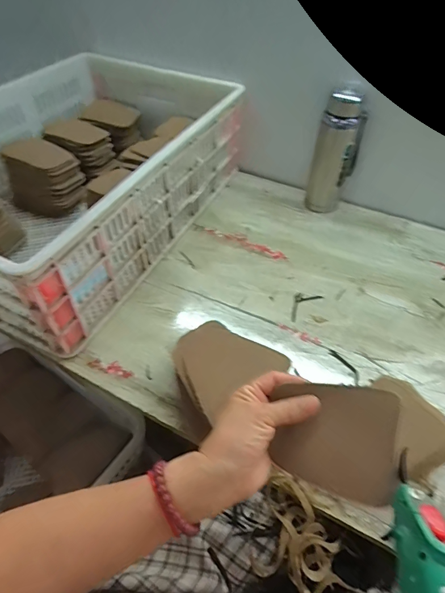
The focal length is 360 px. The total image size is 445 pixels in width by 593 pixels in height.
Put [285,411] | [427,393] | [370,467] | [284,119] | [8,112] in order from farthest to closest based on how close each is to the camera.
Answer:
1. [284,119]
2. [8,112]
3. [427,393]
4. [285,411]
5. [370,467]

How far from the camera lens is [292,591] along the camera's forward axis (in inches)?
15.39

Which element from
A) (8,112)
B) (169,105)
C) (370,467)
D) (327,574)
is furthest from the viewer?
(169,105)

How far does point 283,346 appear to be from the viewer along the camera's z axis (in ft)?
1.805

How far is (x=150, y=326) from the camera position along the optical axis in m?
0.579

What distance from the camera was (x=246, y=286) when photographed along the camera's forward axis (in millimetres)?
634

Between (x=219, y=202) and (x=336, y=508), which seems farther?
(x=219, y=202)

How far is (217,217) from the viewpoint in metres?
0.779

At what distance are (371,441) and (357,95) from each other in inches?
23.26

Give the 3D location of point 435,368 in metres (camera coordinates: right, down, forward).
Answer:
(0.313, 0.106, 0.533)

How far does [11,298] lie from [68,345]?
102 mm

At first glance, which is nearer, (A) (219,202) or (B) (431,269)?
(B) (431,269)

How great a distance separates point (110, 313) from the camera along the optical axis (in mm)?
586

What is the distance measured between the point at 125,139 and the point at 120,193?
471 millimetres

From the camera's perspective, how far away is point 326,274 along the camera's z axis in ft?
2.193

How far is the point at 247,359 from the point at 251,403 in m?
0.149

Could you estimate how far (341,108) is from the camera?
0.648 m

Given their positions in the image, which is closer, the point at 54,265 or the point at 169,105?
the point at 54,265

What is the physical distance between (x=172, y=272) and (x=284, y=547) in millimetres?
441

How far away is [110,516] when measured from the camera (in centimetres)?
28.1

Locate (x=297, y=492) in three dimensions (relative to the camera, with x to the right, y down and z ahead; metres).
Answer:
(0.086, 0.224, 0.413)

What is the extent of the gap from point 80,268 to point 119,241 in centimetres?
8.9

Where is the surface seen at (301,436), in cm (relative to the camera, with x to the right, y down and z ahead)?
(7.0, 12.5, 32.4)
